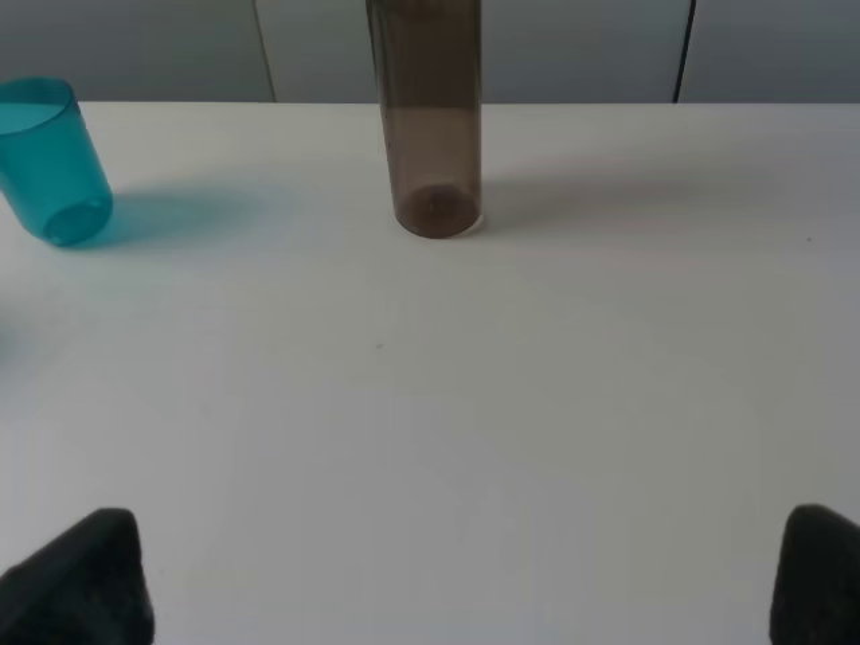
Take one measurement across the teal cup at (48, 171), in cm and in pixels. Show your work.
Real span ≈ 11.0 cm
Endpoints: (14, 81), (76, 244)
Span in the image = √((76 − 14)² + (244 − 81)²) = 174 px
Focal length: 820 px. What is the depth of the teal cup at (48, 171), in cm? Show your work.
Depth = focal length × real span ÷ span in the image = 820 × 11.0 ÷ 174 = 51.8 cm
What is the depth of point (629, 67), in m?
0.819
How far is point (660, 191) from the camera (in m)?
0.580
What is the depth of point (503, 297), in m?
0.515
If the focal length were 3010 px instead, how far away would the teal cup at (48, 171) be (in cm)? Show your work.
Depth = focal length × real span ÷ span in the image = 3010 × 11.0 ÷ 174 = 190.3 cm
